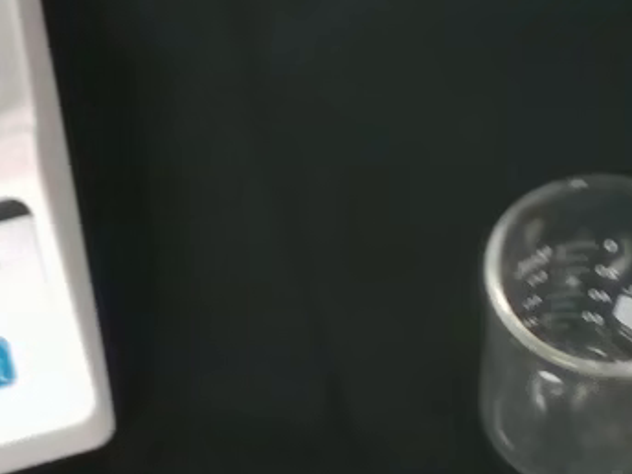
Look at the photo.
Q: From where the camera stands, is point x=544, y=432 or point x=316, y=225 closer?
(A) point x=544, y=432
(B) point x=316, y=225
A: (A) point x=544, y=432
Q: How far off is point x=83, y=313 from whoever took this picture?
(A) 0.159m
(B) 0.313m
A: (B) 0.313m
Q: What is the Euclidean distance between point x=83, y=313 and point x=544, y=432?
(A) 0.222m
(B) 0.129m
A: (B) 0.129m
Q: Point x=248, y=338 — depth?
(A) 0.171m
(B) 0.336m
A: (B) 0.336m
